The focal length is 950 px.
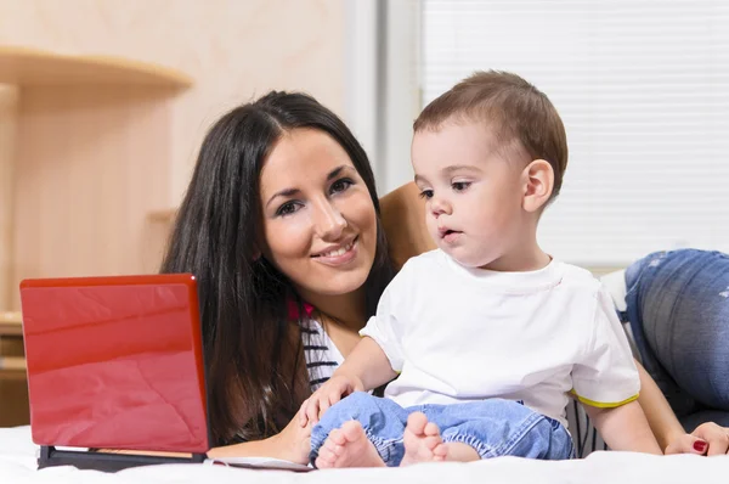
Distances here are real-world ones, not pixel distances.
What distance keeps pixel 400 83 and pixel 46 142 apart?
1061 mm

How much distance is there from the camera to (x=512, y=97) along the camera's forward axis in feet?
3.69

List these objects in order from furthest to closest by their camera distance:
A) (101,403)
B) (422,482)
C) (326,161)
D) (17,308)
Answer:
(17,308) > (326,161) > (101,403) > (422,482)

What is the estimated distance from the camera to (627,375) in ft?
3.81

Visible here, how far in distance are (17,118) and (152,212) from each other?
0.48 meters

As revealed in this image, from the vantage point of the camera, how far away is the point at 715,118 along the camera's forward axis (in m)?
2.72

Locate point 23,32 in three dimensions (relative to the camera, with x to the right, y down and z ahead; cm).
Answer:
(-101, -62, 280)

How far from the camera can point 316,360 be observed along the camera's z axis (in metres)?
1.51

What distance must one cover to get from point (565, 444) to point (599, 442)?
38cm

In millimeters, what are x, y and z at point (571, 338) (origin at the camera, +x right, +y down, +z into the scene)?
(249, 116, 1138)

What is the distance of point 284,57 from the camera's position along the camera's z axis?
2.73 meters

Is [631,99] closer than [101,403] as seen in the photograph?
No

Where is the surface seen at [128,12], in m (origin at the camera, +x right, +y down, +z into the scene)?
(-0.70, -0.68, 2.80)

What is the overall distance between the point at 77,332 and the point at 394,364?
0.43 meters

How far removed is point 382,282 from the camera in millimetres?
1601

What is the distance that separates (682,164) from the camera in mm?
2719

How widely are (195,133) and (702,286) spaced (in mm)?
1658

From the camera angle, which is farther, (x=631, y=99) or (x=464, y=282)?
(x=631, y=99)

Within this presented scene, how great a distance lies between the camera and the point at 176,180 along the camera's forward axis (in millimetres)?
2789

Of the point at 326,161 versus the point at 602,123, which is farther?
the point at 602,123

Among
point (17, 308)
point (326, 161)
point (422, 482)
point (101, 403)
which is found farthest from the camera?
point (17, 308)

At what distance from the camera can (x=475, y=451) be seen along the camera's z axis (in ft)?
3.43

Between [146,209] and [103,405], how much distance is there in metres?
1.77
